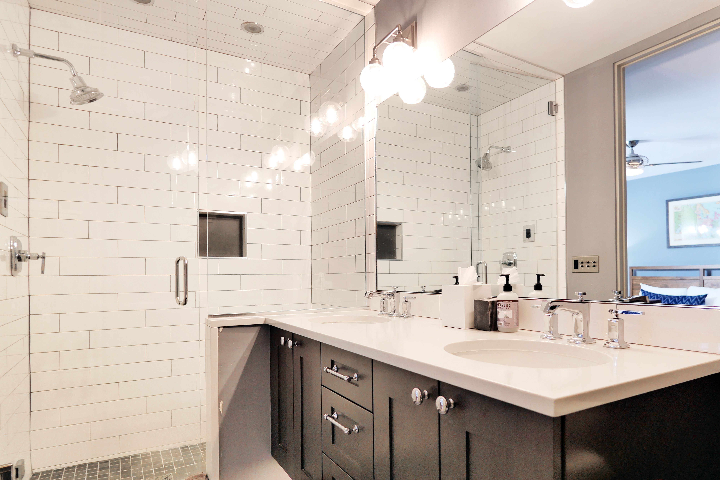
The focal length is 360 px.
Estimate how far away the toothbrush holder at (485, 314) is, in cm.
124.7
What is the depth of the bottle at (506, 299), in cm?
119.9
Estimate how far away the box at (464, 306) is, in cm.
130.8
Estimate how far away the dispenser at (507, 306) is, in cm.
119.9
